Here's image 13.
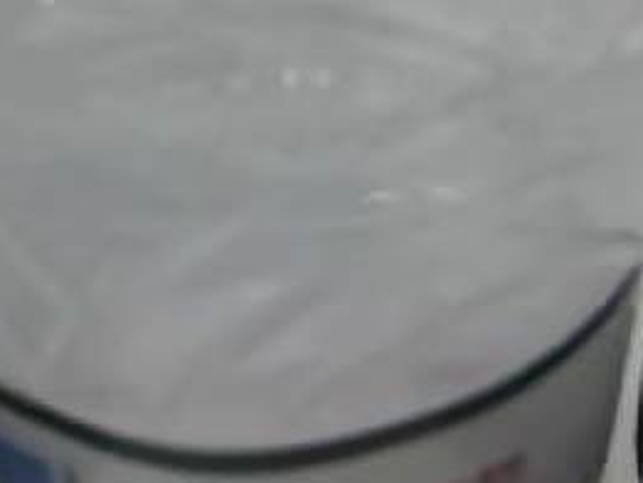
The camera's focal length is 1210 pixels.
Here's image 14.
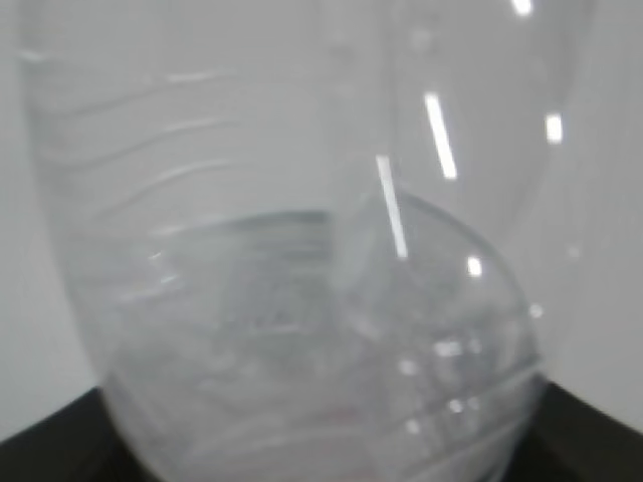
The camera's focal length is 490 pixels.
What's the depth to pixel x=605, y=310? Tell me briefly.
Measured from the camera, pixel x=605, y=310 is 31.3 cm away.
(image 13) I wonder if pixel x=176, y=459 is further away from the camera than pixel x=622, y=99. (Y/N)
N
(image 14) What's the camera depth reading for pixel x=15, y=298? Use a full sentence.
As far as I can tell, pixel x=15, y=298 is 31.0 cm from the camera.
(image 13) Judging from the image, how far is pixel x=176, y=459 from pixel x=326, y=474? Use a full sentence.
The segment joining pixel x=176, y=459 and pixel x=326, y=474 has a length of 1.0 cm.
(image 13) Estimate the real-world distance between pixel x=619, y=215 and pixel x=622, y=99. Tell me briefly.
As the crow flies, pixel x=619, y=215 to pixel x=622, y=99 is 4.7 cm.
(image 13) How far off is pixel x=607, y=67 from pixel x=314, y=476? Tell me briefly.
The distance separating pixel x=314, y=476 and pixel x=607, y=67 is roughly 25.9 cm.
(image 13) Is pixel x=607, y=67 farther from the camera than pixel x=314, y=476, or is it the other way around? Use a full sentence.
As for pixel x=607, y=67 and pixel x=314, y=476, the farther away is pixel x=607, y=67.
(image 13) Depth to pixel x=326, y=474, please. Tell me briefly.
Pixel x=326, y=474 sits 8.0 cm from the camera.
